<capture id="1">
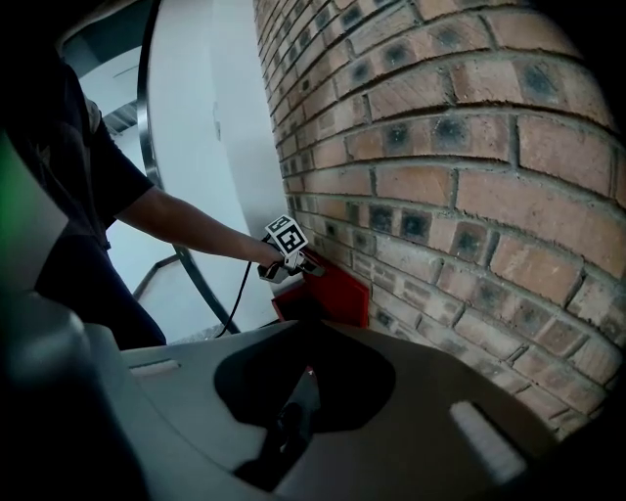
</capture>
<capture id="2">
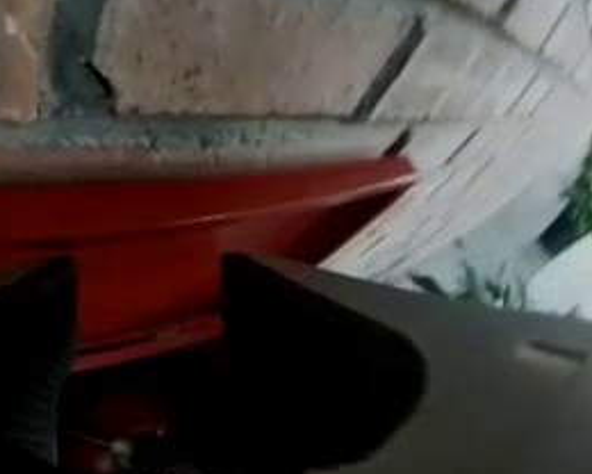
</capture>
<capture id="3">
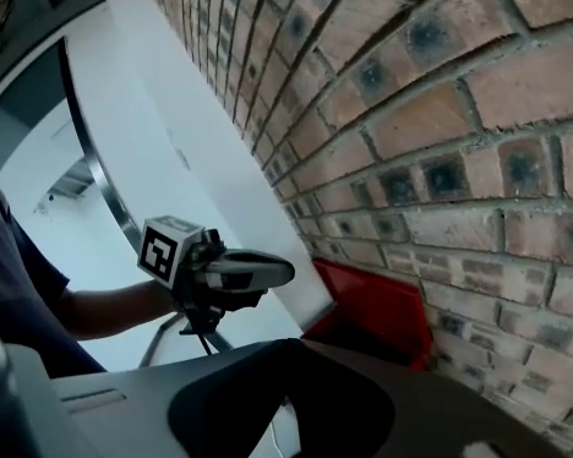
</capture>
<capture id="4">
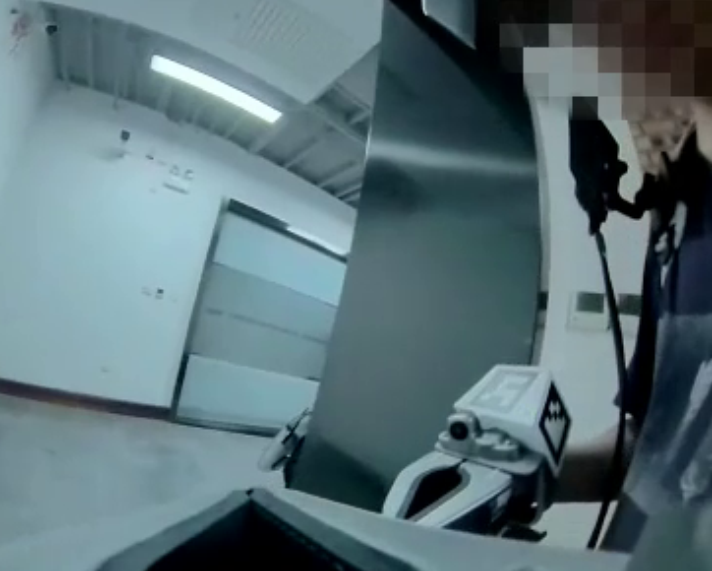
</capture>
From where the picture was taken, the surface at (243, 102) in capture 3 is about 42.4cm away.
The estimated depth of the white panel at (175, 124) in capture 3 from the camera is 52.9cm.
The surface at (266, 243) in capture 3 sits 62.3cm from the camera.
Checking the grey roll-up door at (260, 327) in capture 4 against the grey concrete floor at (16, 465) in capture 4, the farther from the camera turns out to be the grey roll-up door.
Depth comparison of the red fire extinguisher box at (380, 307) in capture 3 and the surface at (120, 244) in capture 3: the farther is the surface at (120, 244) in capture 3.
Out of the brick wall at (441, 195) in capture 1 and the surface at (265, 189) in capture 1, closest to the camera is the brick wall at (441, 195) in capture 1.
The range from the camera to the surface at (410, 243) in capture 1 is 20.6cm.
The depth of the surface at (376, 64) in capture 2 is 13.1cm.
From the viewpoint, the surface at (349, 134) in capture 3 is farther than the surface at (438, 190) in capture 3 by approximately 6.7cm.
